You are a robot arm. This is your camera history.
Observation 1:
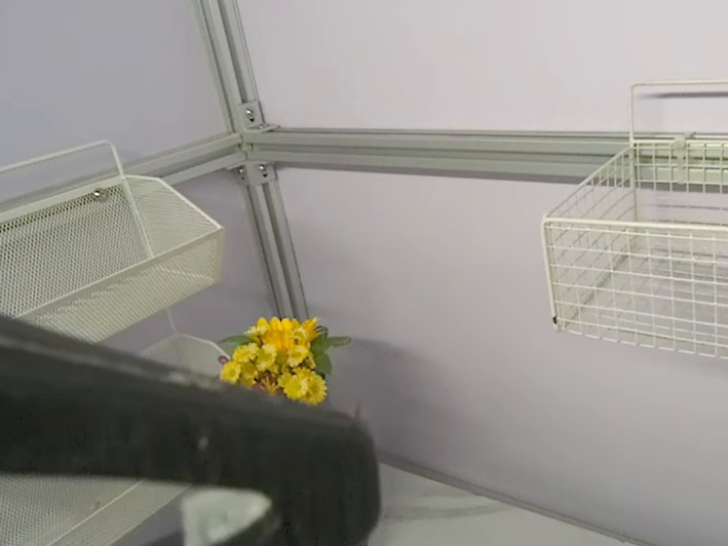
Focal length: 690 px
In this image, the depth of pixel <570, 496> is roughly 74.1 cm.
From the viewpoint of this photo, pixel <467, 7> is 61.0 cm away.
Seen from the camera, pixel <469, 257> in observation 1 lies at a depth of 71.6 cm.
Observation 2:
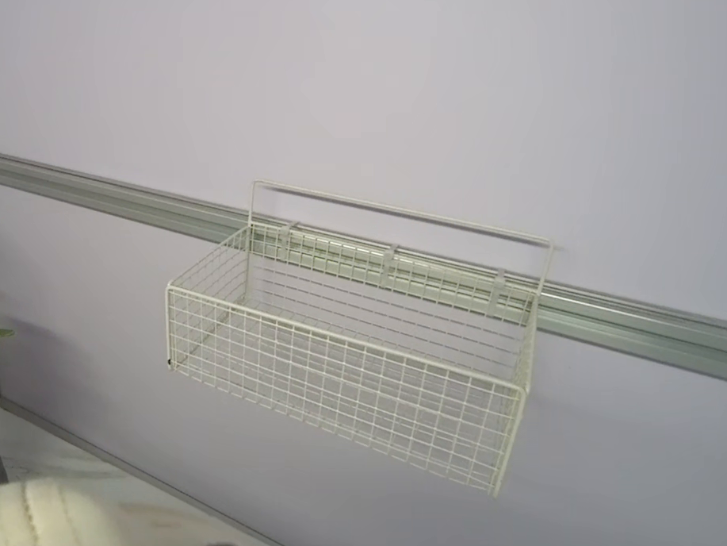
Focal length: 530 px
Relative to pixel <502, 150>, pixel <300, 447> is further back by 16.7 cm.
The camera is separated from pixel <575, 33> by 44.1 cm.
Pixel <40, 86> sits 57.5 cm from the camera.
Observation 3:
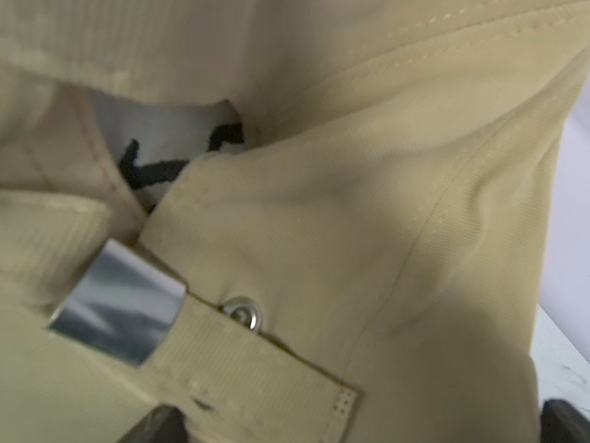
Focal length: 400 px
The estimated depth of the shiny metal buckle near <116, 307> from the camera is 9.5 cm.
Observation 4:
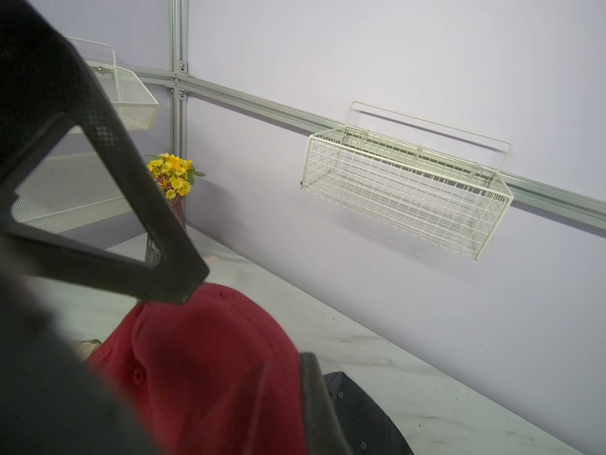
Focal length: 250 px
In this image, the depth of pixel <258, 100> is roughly 57.5 cm.
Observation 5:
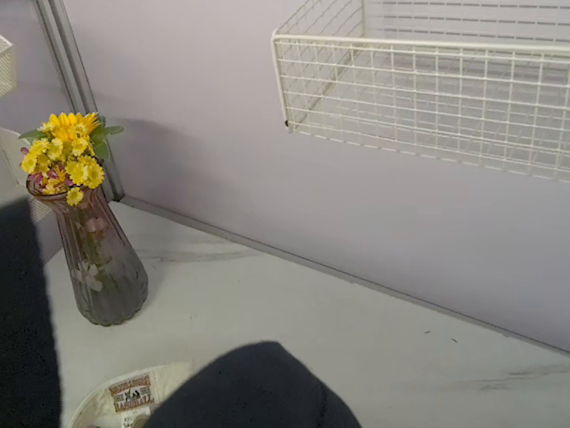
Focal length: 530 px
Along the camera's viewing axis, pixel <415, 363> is 63.4 cm out.
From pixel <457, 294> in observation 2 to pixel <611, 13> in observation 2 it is 21.7 cm.
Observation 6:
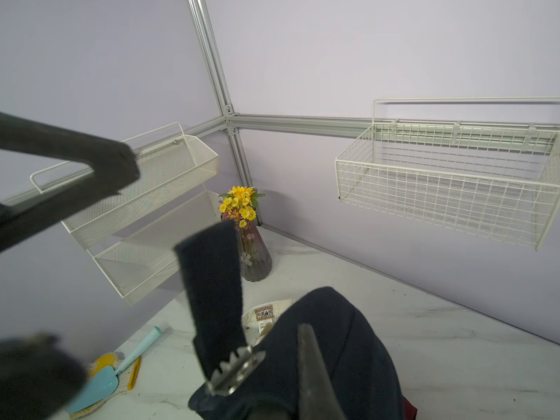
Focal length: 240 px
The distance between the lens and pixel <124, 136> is 58.9 cm.
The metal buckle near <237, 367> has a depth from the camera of 7.8 cm.
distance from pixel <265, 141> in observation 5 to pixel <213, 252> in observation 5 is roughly 19.0 cm
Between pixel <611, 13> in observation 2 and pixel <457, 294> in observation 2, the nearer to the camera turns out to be pixel <611, 13> in observation 2.
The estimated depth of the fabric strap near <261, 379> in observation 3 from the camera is 10.0 cm.
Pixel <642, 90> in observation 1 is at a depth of 52.2 cm.
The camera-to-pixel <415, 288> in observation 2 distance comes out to 52.1 cm.
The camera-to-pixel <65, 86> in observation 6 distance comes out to 49.6 cm.
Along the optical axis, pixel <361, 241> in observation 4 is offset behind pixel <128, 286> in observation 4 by 50.4 cm.
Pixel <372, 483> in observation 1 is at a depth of 9.9 cm.
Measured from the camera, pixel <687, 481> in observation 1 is 63.0 cm away.
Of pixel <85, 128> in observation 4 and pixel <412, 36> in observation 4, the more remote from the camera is pixel <412, 36> in observation 4.
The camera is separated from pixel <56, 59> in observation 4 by 6.6 cm.
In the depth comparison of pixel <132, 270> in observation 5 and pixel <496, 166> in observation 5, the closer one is pixel <496, 166> in observation 5.
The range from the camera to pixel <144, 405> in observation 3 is 10.3 cm.
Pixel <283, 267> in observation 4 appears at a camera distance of 71.8 cm.
